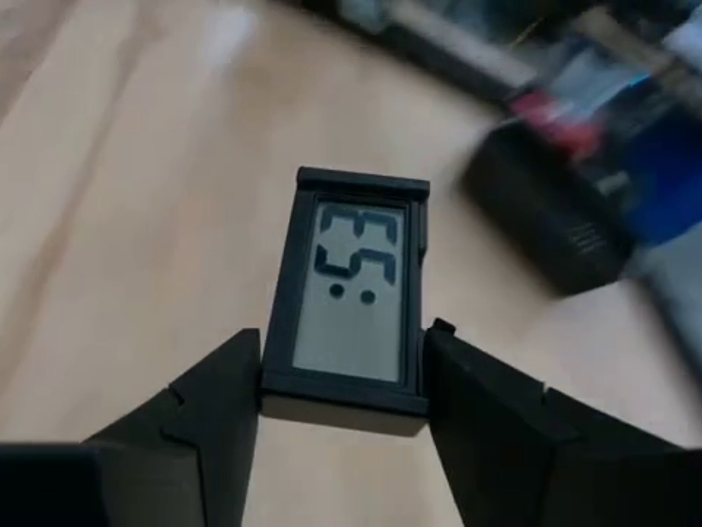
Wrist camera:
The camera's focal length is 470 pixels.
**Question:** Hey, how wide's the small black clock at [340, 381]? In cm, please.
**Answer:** Approximately 3.2cm.

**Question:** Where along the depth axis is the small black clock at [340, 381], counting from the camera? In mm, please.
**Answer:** Approximately 94mm.

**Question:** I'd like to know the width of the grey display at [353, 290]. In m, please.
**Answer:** Approximately 0.022m.

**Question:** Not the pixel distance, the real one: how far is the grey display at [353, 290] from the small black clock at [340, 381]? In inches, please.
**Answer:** Approximately 0.9in.

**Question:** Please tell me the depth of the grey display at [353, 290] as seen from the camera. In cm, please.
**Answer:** Approximately 10.6cm.

